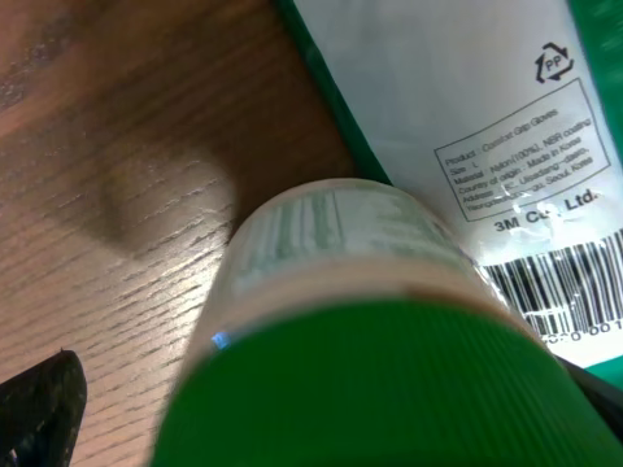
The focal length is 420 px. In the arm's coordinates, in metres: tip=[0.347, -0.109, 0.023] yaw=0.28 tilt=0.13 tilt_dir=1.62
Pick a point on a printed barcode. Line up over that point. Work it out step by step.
Printed barcode: at (576, 287)
Spot straight below the gripper: (286, 311)
Gap right in the picture ≈ 0.079 m
Gap up in the picture ≈ 0.013 m
Picture right, in the arm's axes = (cos(yaw), sin(yaw)) = (cos(0.28), sin(0.28)) = (0.961, 0.276)
Picture up, in the arm's axes = (-sin(yaw), cos(yaw)) = (-0.276, 0.961)
Move = gap right · picture right + gap up · picture up = 0.079 · (0.961, 0.276) + 0.013 · (-0.276, 0.961) = (0.072, 0.034) m
New position = tip + move = (0.347, -0.109) + (0.072, 0.034) = (0.419, -0.075) m
Length of the move = √(0.072² + 0.034²) = 0.080 m
Lined up to begin with (within 0.02 m)? 0.080 ≥ 0.02, so no
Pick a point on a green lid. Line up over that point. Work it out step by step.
Green lid: at (384, 382)
Spot straight below the gripper: (286, 311)
Gap right in the picture ≈ 0.011 m
Gap up in the picture ≈ 0.027 m (measured in the arm's xy plane; from this camera angle, the point appears below the landing spot)
Picture right, in the arm's axes = (cos(yaw), sin(yaw)) = (cos(0.28), sin(0.28)) = (0.961, 0.276)
Picture up, in the arm's axes = (-sin(yaw), cos(yaw)) = (-0.276, 0.961)
Move = gap right · picture right + gap up · picture up = 0.011 · (0.961, 0.276) + 0.027 · (-0.276, 0.961) = (0.003, 0.029) m
New position = tip + move = (0.347, -0.109) + (0.003, 0.029) = (0.350, -0.080) m
Length of the move = √(0.003² + 0.029²) = 0.029 m
Lined up to begin with (within 0.02 m)? 0.029 ≥ 0.02, so no
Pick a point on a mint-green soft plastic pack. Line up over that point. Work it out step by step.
Mint-green soft plastic pack: at (519, 104)
Spot straight below the gripper: (286, 311)
Gap right in the picture ≈ 0.054 m
Gap up in the picture ≈ 0.060 m
Picture right, in the arm's axes = (cos(yaw), sin(yaw)) = (cos(0.28), sin(0.28)) = (0.961, 0.276)
Picture up, in the arm's axes = (-sin(yaw), cos(yaw)) = (-0.276, 0.961)
Move = gap right · picture right + gap up · picture up = 0.054 · (0.961, 0.276) + 0.060 · (-0.276, 0.961) = (0.035, 0.073) m
New position = tip + move = (0.347, -0.109) + (0.035, 0.073) = (0.382, -0.036) m
Length of the move = √(0.035² + 0.073²) = 0.081 m
Lined up to begin with (within 0.02 m)? 0.081 ≥ 0.02, so no
